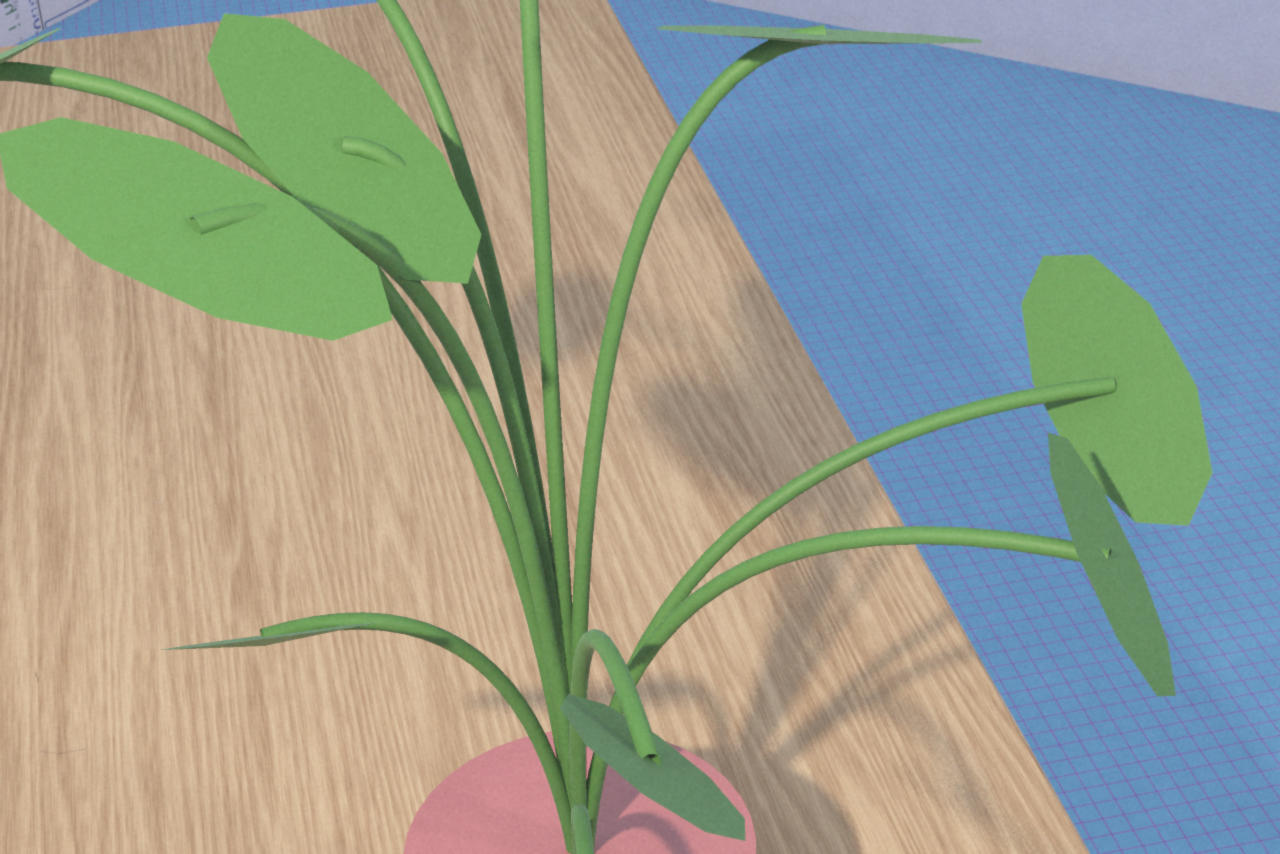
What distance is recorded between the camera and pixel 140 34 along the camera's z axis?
1.22 meters

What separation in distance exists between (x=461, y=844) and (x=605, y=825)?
0.04 metres

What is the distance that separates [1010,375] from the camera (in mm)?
2292

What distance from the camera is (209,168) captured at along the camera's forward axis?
16.32 inches

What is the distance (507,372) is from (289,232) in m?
0.08

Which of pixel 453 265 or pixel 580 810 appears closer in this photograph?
pixel 453 265

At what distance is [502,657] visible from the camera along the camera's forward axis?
2.481ft

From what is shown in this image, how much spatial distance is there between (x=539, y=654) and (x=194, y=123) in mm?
155

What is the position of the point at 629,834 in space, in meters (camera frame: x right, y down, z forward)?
(-0.003, 0.105, 0.567)

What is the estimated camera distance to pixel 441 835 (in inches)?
22.38

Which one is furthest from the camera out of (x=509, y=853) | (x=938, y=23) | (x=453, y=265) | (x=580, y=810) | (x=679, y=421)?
(x=938, y=23)

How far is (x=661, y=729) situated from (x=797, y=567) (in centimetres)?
9.9

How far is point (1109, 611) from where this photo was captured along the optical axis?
42.5cm

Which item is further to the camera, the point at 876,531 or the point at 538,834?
the point at 538,834

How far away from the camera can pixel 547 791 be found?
1.906 feet

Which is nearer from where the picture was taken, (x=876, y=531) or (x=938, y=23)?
(x=876, y=531)

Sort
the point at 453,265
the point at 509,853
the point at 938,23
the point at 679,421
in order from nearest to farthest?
the point at 453,265, the point at 509,853, the point at 679,421, the point at 938,23

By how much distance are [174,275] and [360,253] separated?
36 mm

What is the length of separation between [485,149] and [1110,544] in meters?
0.67

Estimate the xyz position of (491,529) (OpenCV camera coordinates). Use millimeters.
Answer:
(-55, 38, 819)

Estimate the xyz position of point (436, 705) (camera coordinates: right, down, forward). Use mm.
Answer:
(-68, 94, 736)

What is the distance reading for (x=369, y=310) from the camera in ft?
1.33

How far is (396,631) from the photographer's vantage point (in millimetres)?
499
